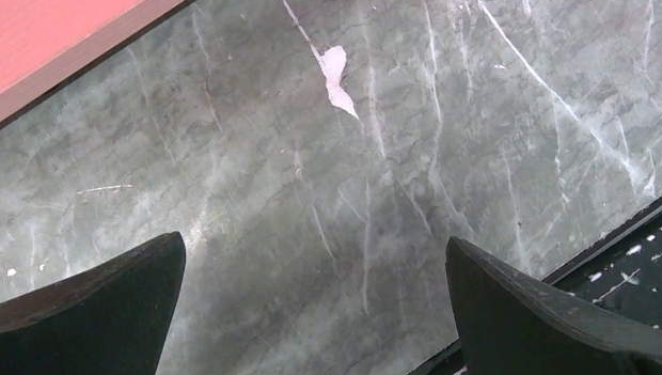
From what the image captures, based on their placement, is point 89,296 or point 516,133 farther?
point 516,133

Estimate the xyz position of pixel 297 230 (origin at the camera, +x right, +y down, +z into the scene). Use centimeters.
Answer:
(-1.4, 1.8, 19.1)

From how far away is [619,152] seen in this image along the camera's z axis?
0.210m

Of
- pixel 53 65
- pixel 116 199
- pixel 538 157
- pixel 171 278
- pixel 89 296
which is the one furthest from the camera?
pixel 538 157

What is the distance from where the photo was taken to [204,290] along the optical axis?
0.184 m

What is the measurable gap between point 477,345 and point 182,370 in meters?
0.119

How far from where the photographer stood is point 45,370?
0.257ft

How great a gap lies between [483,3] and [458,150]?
0.071 m

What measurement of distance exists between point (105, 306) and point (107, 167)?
10.3cm

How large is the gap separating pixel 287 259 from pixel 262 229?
0.053 ft

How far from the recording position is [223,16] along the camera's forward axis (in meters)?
0.199

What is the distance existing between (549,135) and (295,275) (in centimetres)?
12.9

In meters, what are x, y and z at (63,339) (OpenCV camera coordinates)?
(-0.049, 0.028, 0.083)

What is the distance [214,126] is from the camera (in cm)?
19.2

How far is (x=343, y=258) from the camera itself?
19.1 cm

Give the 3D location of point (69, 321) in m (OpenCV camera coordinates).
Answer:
(-0.049, 0.025, 0.085)

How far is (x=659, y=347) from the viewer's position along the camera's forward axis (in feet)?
0.213

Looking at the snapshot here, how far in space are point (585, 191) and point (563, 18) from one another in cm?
8.2

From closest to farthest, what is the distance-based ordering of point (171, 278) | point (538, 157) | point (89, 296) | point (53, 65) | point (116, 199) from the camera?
1. point (89, 296)
2. point (171, 278)
3. point (53, 65)
4. point (116, 199)
5. point (538, 157)

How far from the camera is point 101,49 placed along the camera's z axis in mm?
176

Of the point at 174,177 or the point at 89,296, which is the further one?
the point at 174,177

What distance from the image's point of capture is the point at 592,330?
0.076 meters

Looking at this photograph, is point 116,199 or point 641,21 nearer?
point 116,199
